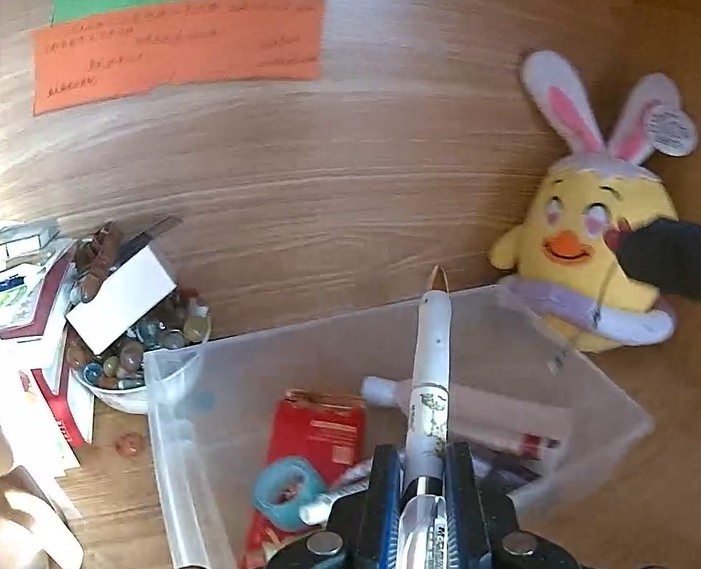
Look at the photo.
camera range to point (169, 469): 18 centimetres
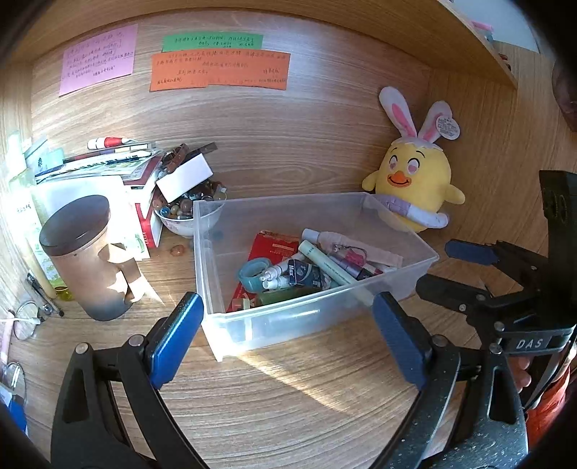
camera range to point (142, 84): 21 centimetres
